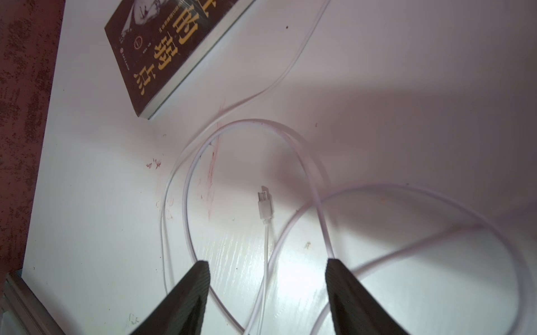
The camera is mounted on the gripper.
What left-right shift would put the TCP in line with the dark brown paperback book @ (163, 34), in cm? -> left: 11.8 cm
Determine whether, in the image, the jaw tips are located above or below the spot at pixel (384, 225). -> below
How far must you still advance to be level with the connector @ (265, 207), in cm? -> ~7.2 cm
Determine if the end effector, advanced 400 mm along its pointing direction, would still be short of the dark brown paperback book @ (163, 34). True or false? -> false
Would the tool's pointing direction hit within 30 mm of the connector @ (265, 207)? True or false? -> true
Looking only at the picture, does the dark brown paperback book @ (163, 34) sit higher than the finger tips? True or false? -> true
